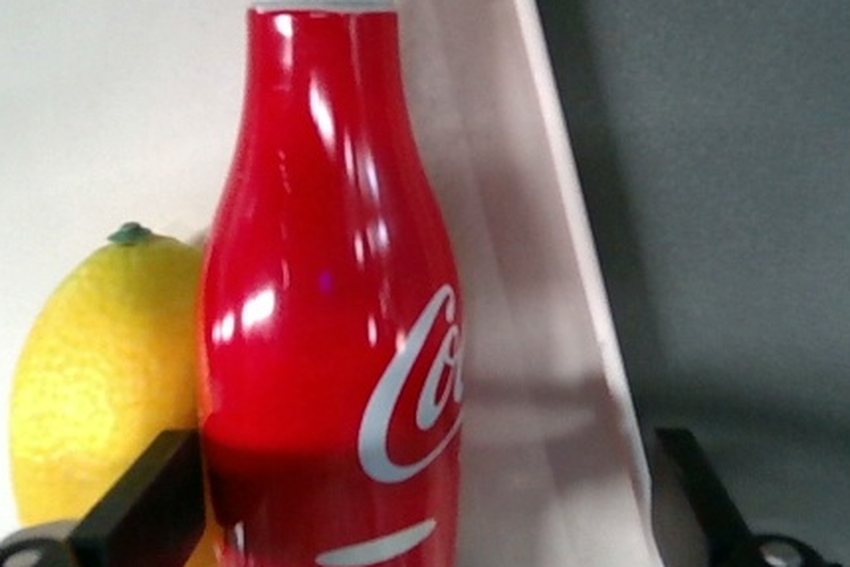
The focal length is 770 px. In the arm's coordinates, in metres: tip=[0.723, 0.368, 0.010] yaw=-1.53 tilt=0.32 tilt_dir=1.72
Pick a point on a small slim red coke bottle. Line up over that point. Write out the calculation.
Small slim red coke bottle: at (329, 357)
Where the gripper would land: (418, 443)
Error right in the picture ≈ -0.005 m
Error up in the picture ≈ 0.028 m
Picture right, in the arm's axes = (cos(yaw), sin(yaw)) = (cos(-1.53), sin(-1.53)) = (0.041, -0.999)
Picture up, in the arm's axes = (-sin(yaw), cos(yaw)) = (0.999, 0.041)
Move = error right × picture right + error up × picture up = -0.005 × (0.041, -0.999) + 0.028 × (0.999, 0.041) = (0.028, 0.006) m
Target = tip + move = (0.723, 0.368) + (0.028, 0.006) = (0.751, 0.374) m
Length of the move = √(0.028² + 0.006²) = 0.029 m
Lined up already (within 0.02 m)? 0.029 ≥ 0.02, so no
